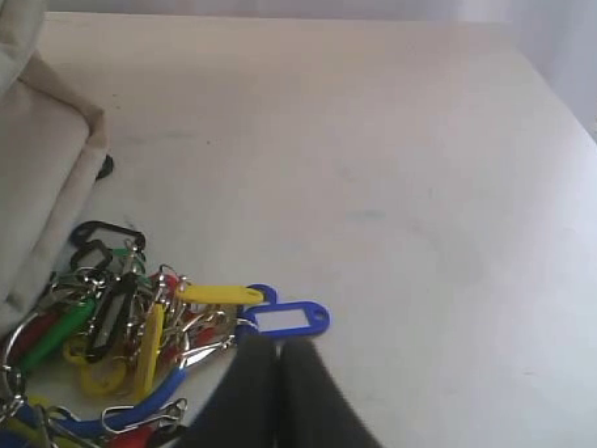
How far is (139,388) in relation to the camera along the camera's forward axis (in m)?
0.295

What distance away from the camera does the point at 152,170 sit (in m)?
0.459

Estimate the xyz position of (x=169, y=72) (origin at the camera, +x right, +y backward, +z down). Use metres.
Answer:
(-0.118, -0.587, -0.139)

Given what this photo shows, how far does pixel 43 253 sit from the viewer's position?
0.363m

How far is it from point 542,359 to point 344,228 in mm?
139

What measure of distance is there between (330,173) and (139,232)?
0.144m

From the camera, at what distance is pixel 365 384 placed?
0.318 m

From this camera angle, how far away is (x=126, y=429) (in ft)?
0.902

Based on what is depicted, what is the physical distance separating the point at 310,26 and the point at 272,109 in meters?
0.190

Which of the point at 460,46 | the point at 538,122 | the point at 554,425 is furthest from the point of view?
the point at 460,46

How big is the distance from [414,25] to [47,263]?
0.490 meters

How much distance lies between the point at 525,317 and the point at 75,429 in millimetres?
237

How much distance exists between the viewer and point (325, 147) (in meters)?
0.493

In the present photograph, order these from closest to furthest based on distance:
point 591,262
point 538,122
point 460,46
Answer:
point 591,262, point 538,122, point 460,46

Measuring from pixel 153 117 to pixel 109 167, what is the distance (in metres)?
0.080

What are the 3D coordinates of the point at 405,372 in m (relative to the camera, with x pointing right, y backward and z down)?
(0.053, -0.325, 0.074)

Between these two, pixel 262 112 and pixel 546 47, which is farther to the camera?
pixel 546 47

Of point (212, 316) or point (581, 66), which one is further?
point (581, 66)

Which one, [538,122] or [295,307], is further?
[538,122]

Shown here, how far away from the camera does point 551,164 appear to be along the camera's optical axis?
483 millimetres

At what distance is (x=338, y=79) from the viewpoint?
58.9 centimetres

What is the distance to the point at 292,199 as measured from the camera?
0.438 metres

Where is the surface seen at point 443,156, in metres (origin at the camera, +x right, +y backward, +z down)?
(0.109, -0.489, -0.051)
